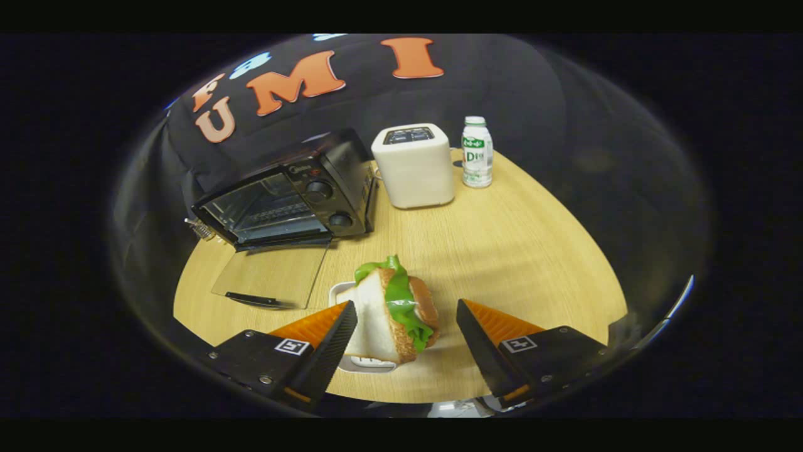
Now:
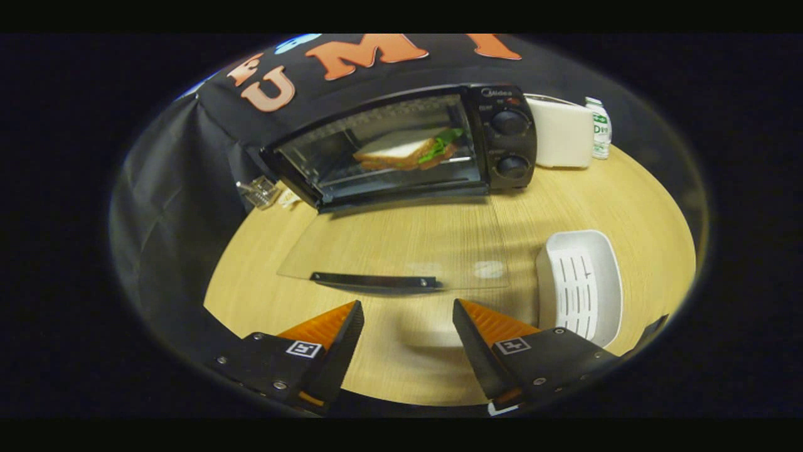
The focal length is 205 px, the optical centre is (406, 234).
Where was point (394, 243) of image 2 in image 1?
[275, 276]
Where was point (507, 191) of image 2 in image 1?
[353, 236]
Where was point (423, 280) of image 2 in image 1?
[284, 302]
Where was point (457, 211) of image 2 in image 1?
[315, 252]
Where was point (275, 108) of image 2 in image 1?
[219, 140]
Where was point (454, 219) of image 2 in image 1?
[311, 259]
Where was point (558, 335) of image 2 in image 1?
on the gripper
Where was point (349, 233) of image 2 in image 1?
[254, 266]
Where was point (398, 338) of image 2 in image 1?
hidden
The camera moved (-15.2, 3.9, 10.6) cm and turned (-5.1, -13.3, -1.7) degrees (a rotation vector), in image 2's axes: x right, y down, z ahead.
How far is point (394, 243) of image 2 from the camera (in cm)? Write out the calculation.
In image 1: (275, 276)
Lens distortion: too large to triangulate
Estimated depth ≈ 27.6 cm
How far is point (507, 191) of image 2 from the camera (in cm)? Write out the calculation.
In image 1: (353, 236)
Lens distortion: too large to triangulate
Estimated depth ≈ 26.9 cm
